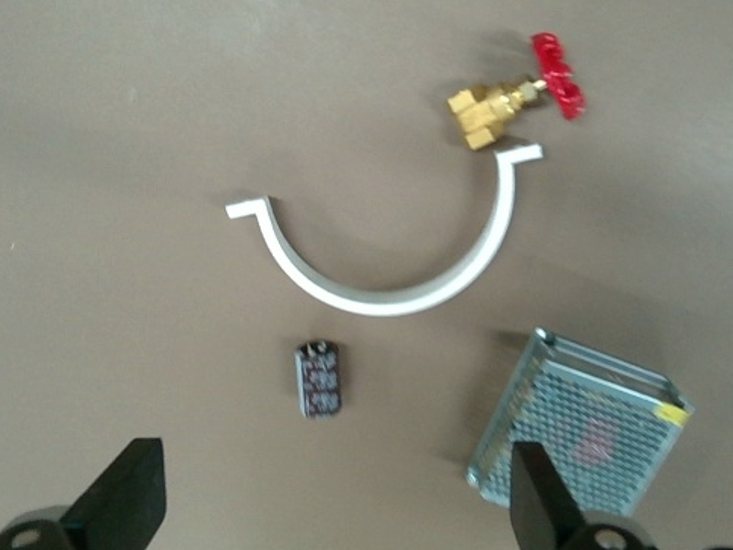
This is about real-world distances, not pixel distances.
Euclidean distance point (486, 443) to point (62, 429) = 32.4cm
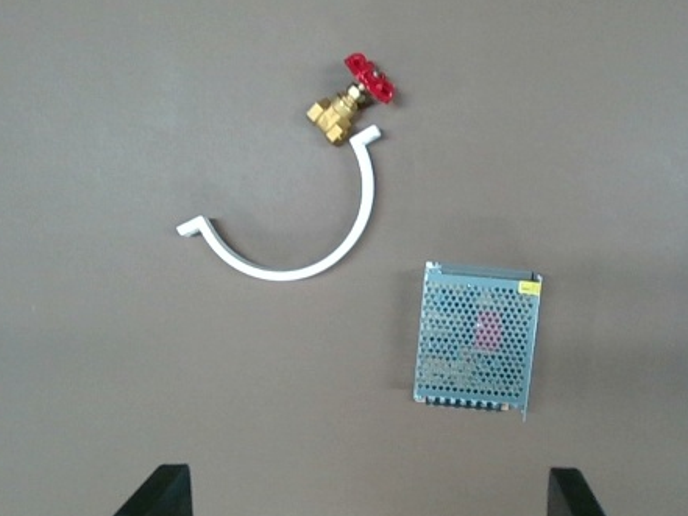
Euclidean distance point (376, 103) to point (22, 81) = 32.2cm
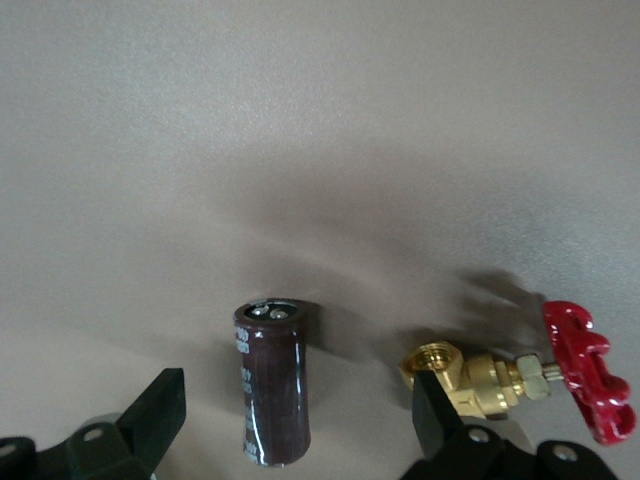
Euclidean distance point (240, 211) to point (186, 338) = 6.4cm
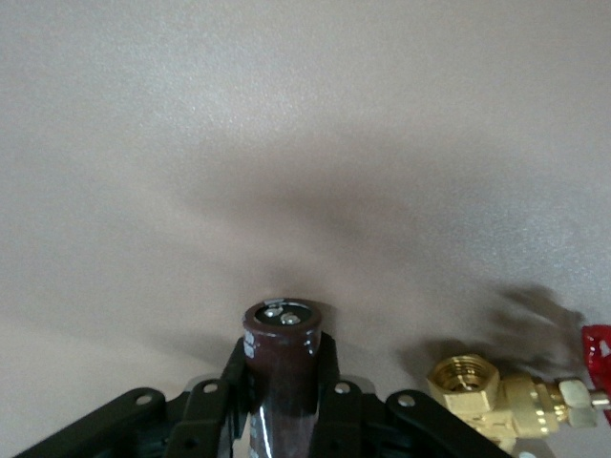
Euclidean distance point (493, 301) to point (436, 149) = 6.6cm
